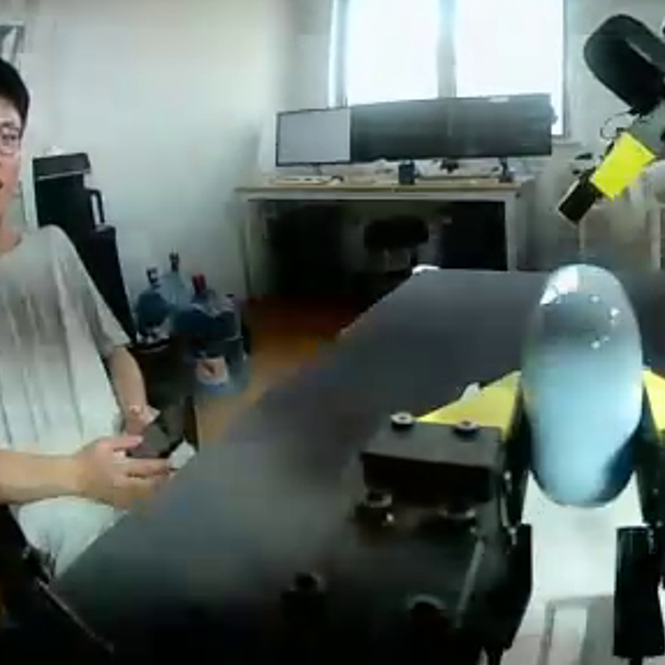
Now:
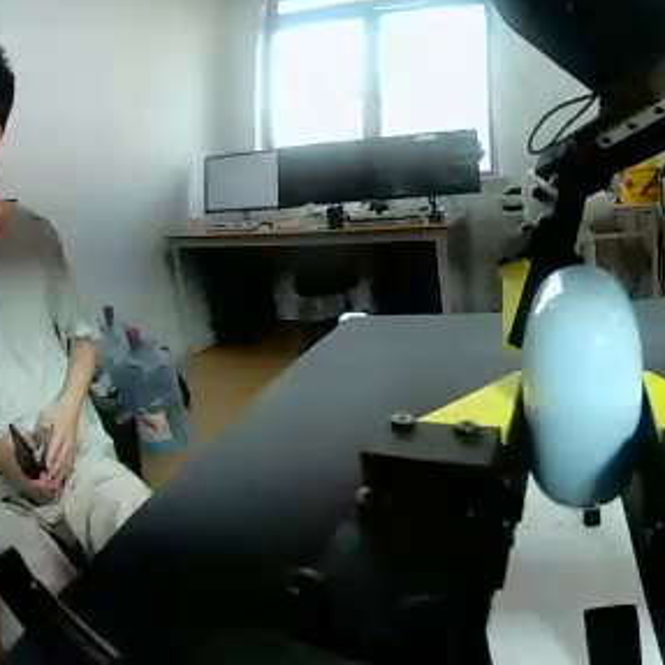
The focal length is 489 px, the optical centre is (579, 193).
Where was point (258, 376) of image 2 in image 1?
[322, 325]
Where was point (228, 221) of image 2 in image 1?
[299, 174]
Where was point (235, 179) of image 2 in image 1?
[307, 134]
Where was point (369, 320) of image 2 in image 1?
[434, 275]
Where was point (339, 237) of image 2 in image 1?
[408, 194]
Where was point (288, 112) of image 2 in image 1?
[363, 69]
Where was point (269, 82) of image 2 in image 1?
[345, 41]
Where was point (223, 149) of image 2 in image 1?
[297, 105]
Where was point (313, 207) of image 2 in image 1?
[385, 163]
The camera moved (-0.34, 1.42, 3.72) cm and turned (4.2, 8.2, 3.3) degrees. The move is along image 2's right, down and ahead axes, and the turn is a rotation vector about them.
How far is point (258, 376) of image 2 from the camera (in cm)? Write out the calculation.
In image 1: (322, 325)
Lens distortion: too large to triangulate
Estimated depth: about 191.2 cm
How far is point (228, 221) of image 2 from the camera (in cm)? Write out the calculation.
In image 1: (299, 174)
Lens distortion: too large to triangulate
Estimated depth: about 230.2 cm
